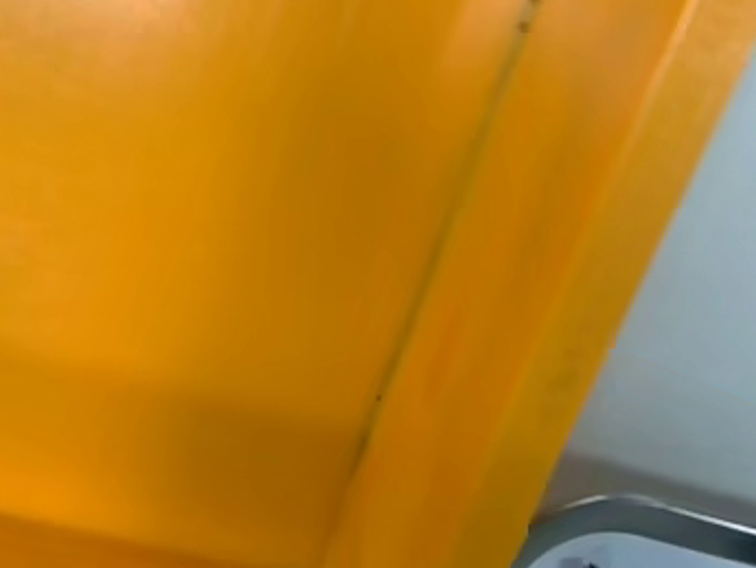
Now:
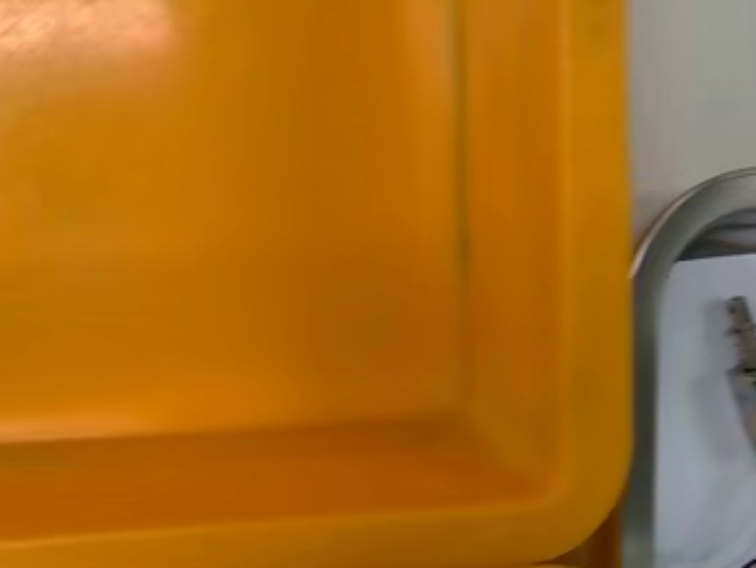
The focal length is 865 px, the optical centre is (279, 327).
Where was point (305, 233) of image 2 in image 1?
[214, 384]
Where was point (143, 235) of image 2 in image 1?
[48, 335]
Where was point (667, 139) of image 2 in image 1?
[596, 409]
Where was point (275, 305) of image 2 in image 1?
[160, 438]
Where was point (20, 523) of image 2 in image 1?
out of view
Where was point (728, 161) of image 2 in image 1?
[644, 446]
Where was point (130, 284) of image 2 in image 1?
[21, 374]
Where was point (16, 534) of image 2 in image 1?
out of view
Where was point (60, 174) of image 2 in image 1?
out of view
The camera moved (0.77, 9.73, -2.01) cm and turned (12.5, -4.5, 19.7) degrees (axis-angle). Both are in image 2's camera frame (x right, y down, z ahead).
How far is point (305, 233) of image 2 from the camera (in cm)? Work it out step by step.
Match in image 1: (214, 384)
Lens distortion: small
Corrected for the turn = (214, 384) rotated by (-12.5, 4.5, -19.7) degrees = (337, 583)
Disparity in y = 583 - 233 = 350 px
Pixels from centre = 583 - 327 = 256 px
Depth = (focal length * move down - pixels from centre * move ahead) / disparity = (865 * 9.73 - 256 * (-2.01)) / 350 = (8416.45 - (-514.56)) / 350 = 8931.01 / 350 = 25.5 cm
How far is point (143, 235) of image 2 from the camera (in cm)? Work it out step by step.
Match in image 1: (48, 335)
Lens distortion: small
Corrected for the turn = (48, 335) rotated by (-12.5, 4.5, -19.7) degrees = (161, 590)
Disparity in y = 590 - 235 = 355 px
Pixels from centre = 590 - 327 = 263 px
Depth = (focal length * move down - pixels from centre * move ahead) / disparity = (865 * 9.73 - 263 * (-2.01)) / 355 = (8416.45 - (-528.63)) / 355 = 8945.08 / 355 = 25.2 cm
